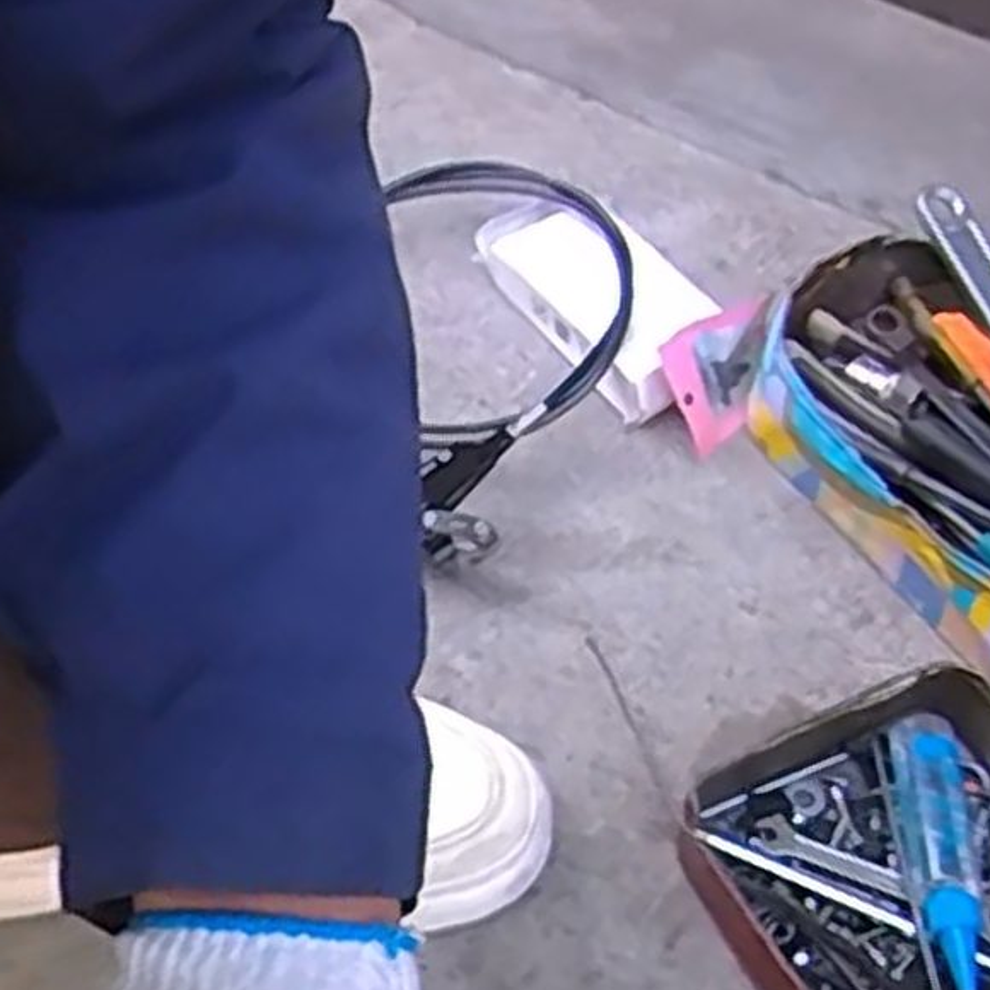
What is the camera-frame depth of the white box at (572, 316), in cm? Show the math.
Edges: (491, 218), (669, 407)
Physical span across the line of sight ≈ 15.3 cm
Span in pixels = √((669 − 491)² + (407 − 218)²) = 260 px
Focal length ≈ 1340 px
Depth = focal length × physical span ÷ span in pixels = 1340 × 15.3 ÷ 260 = 78.9 cm
